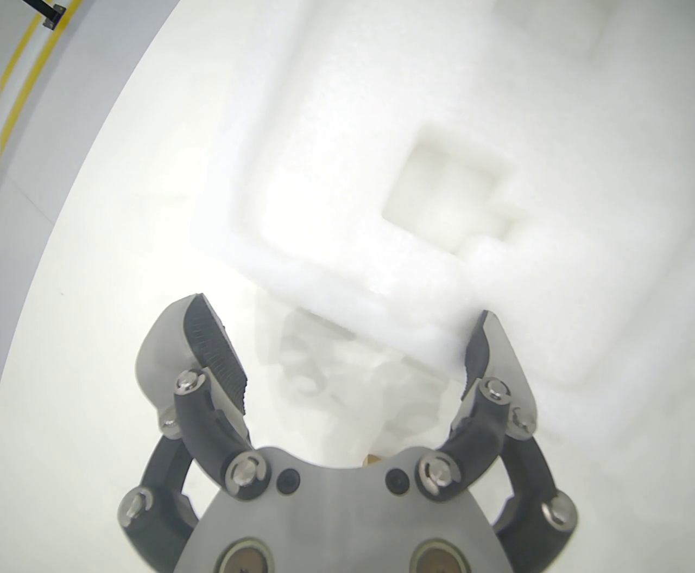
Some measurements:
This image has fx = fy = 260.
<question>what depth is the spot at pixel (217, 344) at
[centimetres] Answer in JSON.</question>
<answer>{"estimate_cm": 9.9}</answer>
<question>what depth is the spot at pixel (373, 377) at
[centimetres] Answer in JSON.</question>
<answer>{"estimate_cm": 14.9}</answer>
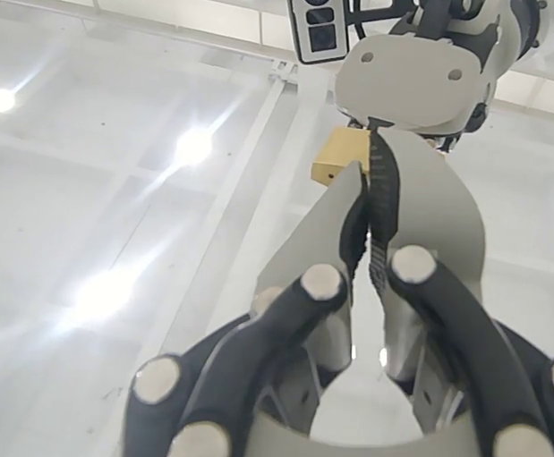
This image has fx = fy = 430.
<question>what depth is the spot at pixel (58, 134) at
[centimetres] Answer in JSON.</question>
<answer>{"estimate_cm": 485.9}</answer>
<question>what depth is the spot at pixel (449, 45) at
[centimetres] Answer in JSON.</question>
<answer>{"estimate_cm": 16.3}</answer>
